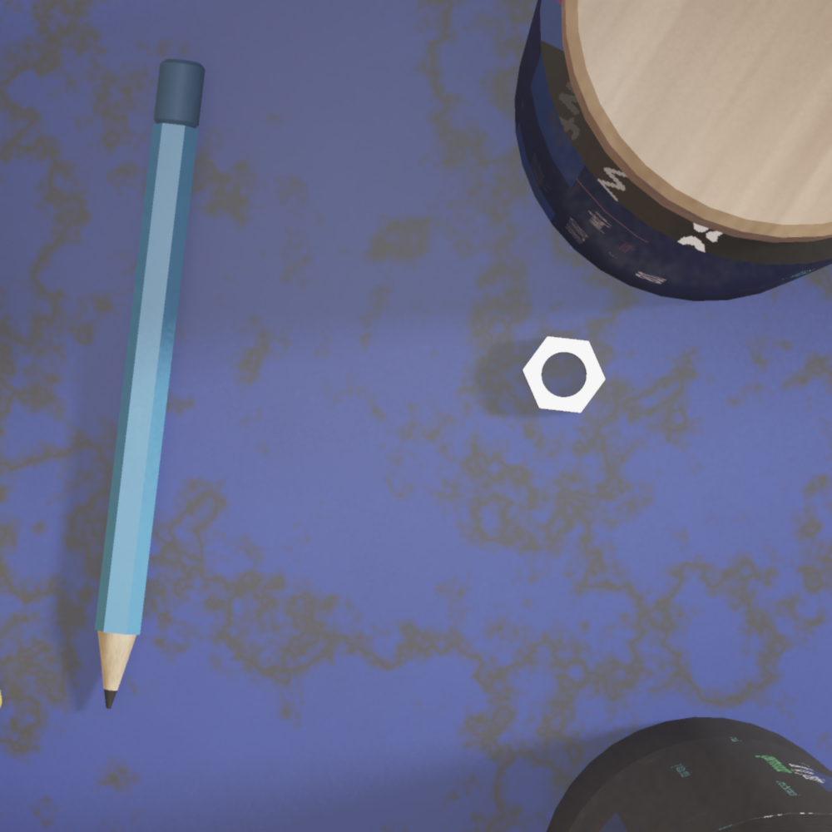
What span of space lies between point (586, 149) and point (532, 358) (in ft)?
0.399

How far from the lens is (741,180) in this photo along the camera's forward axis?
435 millimetres

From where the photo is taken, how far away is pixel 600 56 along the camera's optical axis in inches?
17.13

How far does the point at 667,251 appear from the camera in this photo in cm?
47.6

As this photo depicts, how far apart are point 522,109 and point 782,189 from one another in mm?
109

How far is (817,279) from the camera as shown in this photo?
57.9 cm

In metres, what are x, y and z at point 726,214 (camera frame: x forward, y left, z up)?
(0.435, -0.053, 0.035)

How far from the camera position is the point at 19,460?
57.8cm

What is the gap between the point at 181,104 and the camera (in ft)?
1.867

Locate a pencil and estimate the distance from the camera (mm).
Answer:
[147, 365], 569 mm

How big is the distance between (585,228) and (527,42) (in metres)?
0.040

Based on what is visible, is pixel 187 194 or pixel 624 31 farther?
pixel 187 194

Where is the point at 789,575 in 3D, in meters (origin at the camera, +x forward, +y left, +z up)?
(0.578, -0.085, -0.036)

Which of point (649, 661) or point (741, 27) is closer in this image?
point (741, 27)

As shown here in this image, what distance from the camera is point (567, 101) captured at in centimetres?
45.3

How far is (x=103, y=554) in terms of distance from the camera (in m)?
0.573

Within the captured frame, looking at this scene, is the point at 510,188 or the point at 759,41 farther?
the point at 510,188

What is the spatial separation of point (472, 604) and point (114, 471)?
0.087m
